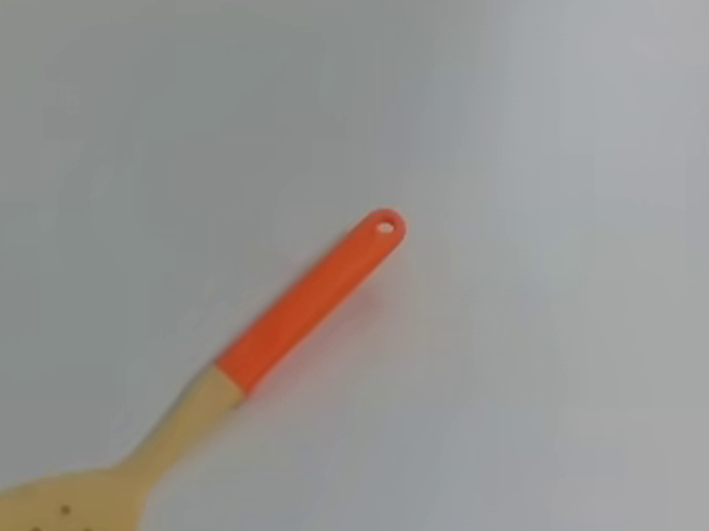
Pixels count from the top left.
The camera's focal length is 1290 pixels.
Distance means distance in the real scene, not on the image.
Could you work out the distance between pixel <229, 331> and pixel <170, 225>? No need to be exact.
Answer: Around 5 cm.
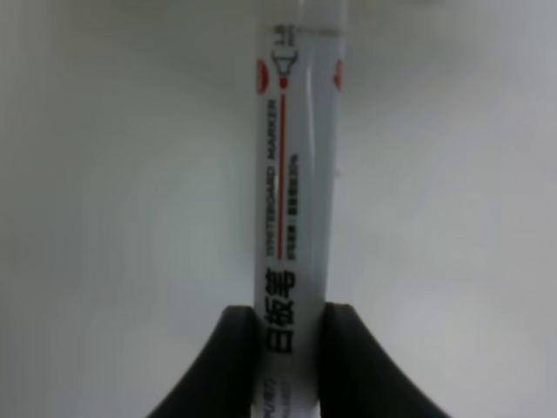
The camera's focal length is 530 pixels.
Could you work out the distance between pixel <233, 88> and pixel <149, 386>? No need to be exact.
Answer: Around 12 cm.
